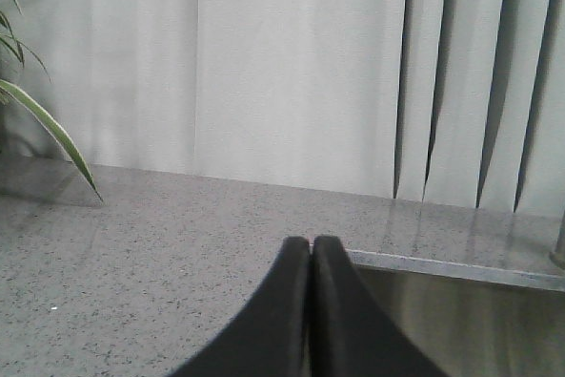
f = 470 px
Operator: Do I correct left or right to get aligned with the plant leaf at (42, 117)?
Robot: Left.
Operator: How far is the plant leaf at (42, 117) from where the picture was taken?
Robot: 47.3 cm.
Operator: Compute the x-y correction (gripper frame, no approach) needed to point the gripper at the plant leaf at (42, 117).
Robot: Left by 23.9 cm, down by 8.2 cm.
